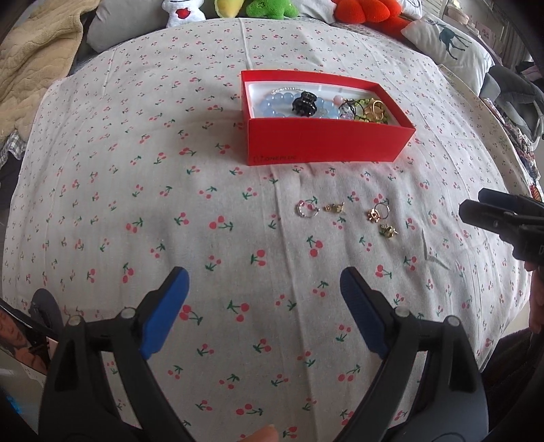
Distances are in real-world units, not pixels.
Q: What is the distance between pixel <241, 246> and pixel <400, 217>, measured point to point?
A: about 15.6 centimetres
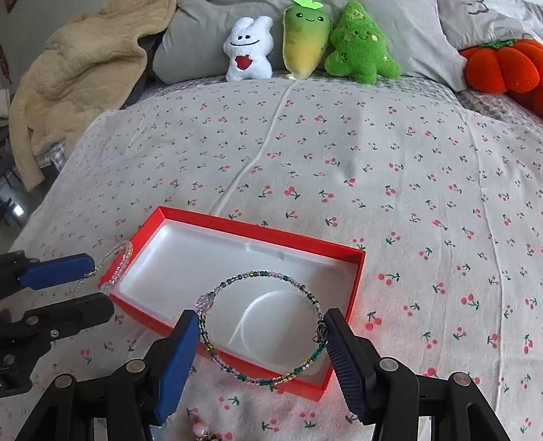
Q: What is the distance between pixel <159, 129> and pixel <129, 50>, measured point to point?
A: about 43.5 centimetres
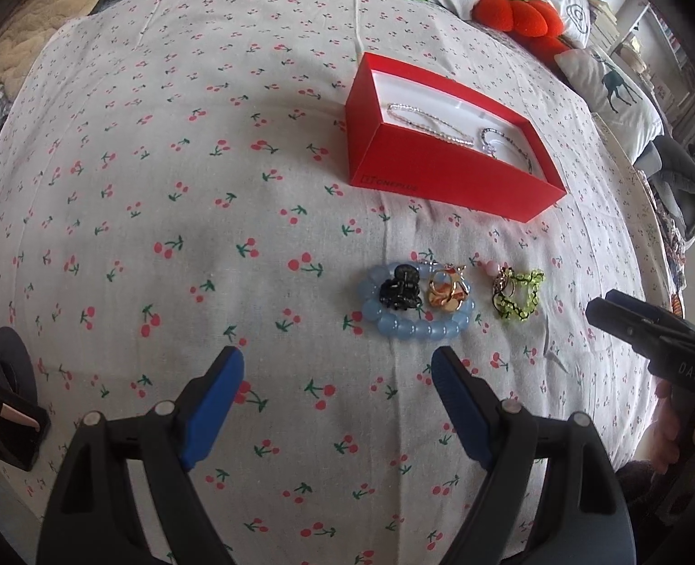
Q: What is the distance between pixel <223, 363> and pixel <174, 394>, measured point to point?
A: about 5.2 centimetres
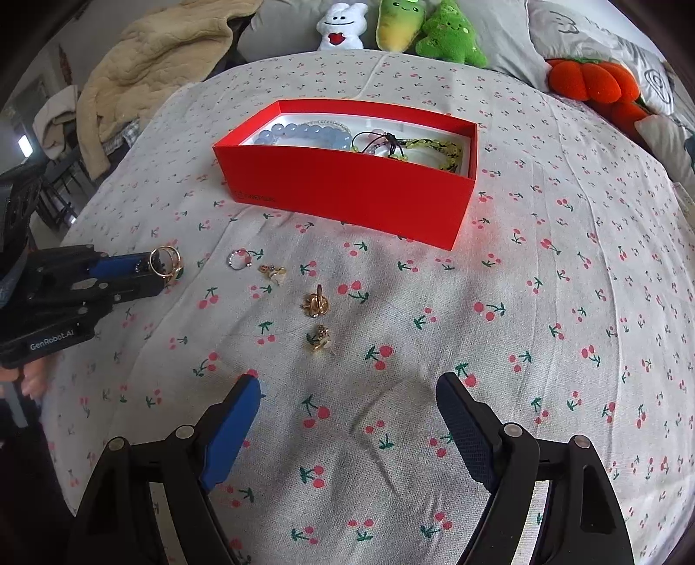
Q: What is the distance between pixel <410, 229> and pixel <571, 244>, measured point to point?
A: about 13.8 centimetres
